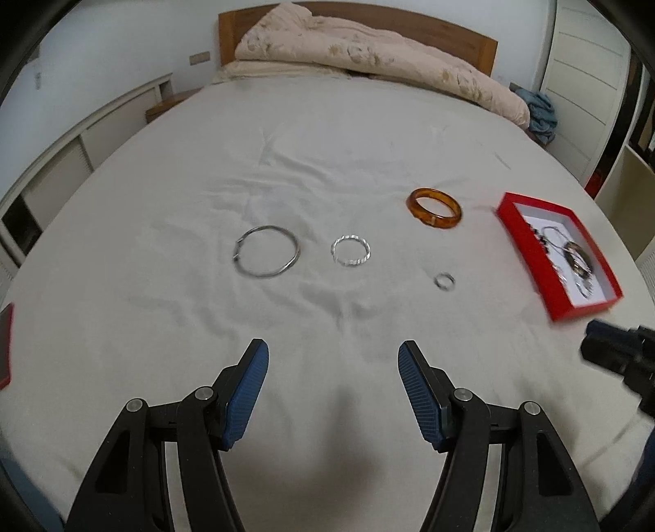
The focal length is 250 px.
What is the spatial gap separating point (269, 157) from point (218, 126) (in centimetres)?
27.0

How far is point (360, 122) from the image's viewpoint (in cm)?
49.7

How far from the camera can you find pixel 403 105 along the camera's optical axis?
657mm

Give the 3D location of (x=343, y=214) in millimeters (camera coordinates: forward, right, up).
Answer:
(289, 12, 75)

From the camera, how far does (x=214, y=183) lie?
32.5 cm

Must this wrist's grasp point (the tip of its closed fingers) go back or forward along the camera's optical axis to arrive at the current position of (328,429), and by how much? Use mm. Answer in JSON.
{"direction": "forward", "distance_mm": 25}

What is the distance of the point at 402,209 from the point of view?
30.2cm

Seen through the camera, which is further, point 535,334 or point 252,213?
point 252,213

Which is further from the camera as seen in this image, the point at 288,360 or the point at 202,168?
the point at 202,168

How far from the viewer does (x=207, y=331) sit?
194 millimetres

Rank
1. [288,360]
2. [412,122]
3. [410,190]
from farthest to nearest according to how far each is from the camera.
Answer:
[412,122] > [410,190] > [288,360]

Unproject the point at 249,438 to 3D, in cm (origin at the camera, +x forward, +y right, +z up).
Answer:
(14.7, -6.0, -11.4)

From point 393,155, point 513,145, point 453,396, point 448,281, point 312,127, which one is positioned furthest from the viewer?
point 513,145

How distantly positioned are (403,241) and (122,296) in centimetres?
32.0

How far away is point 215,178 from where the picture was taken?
1.089 feet

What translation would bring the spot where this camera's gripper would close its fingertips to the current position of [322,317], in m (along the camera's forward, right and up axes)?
(0.080, -0.008, 0.002)

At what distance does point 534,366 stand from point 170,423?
287mm

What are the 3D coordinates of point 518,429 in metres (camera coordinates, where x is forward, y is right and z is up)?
(0.054, 0.060, -0.049)

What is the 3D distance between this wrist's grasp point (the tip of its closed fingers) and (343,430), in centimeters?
7.8

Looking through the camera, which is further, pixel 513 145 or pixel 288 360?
pixel 513 145

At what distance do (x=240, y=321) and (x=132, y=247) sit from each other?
0.198 meters

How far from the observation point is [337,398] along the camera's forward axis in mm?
170

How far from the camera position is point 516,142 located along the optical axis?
2.128 ft

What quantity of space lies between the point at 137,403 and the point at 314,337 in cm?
14.9

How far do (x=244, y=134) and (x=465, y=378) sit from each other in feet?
1.782

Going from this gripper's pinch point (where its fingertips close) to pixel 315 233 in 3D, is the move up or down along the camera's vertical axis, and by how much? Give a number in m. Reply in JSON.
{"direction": "up", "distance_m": 0.083}

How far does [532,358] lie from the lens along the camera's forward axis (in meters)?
0.188
